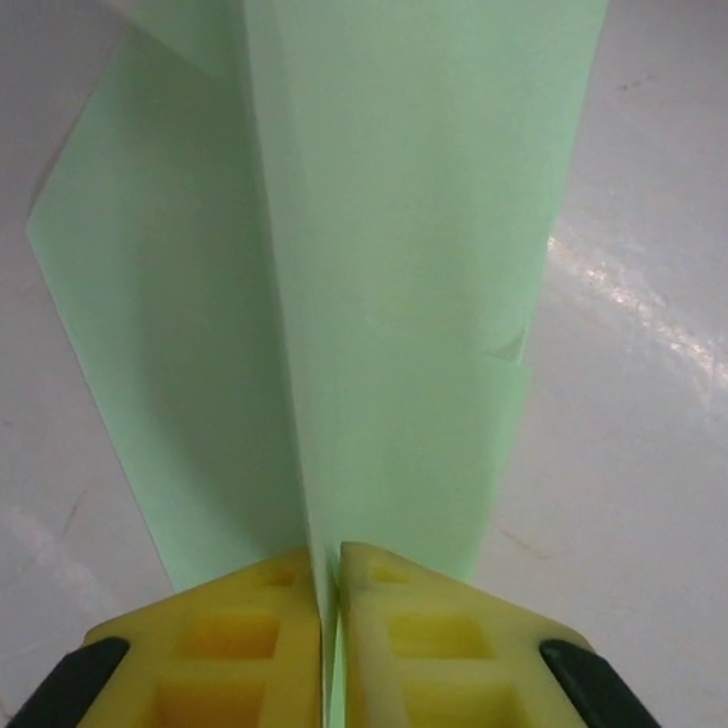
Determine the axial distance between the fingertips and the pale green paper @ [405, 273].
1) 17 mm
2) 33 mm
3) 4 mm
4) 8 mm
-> 2
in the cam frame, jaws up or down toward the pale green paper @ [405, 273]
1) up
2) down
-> 1
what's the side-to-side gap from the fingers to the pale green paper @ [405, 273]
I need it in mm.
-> right: 12 mm
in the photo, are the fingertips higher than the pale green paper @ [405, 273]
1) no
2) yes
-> 1
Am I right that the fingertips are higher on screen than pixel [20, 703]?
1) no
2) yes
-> 2
